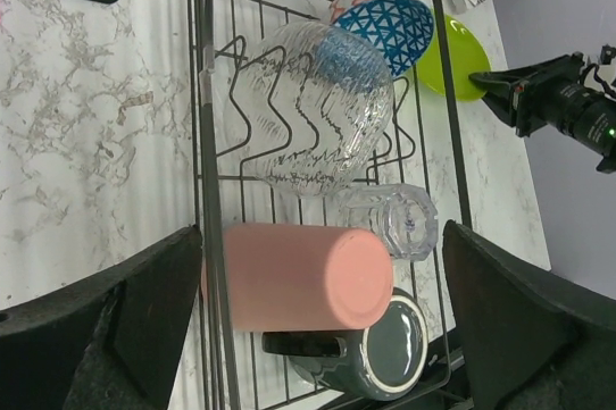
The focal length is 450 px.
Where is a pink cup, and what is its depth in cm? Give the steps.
Location: (298, 277)
Edges: (308, 226), (308, 329)
Apparent size = 329 − 226 = 103 px
Real size ≈ 6.5 cm
Distance from the camera = focal length × real size ÷ apparent size = 450 × 6.5 ÷ 103 = 28.4 cm
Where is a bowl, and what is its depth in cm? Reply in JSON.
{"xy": [381, 13], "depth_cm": 39.1}
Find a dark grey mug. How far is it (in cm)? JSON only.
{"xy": [376, 362], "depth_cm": 32.4}
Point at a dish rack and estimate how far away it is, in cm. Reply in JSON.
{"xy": [252, 387], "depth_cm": 37.9}
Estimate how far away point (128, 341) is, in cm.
9.5
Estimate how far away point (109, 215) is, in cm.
32.8
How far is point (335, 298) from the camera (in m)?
0.26
